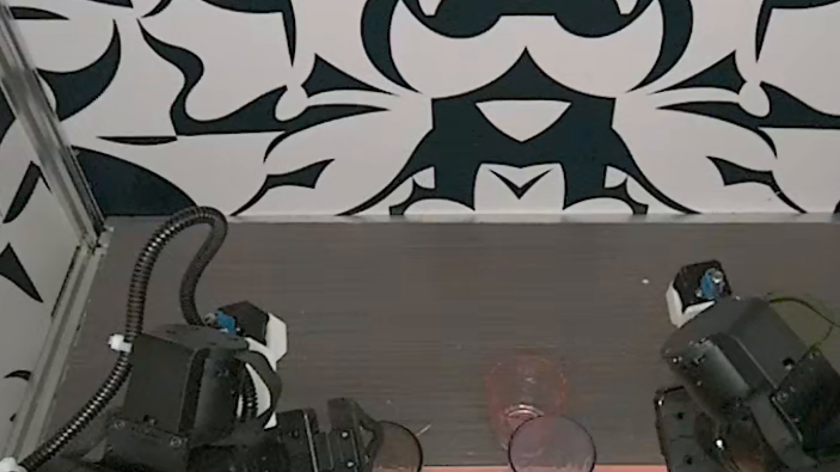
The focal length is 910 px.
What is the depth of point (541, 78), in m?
1.126
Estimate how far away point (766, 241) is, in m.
1.260
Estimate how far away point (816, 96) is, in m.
1.149
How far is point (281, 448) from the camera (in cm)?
63.1
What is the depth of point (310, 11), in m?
1.045
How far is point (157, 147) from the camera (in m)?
1.193
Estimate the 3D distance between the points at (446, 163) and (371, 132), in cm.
11.0
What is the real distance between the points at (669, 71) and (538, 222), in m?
0.269
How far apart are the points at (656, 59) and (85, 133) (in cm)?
73.1
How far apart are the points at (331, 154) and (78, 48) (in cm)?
32.5
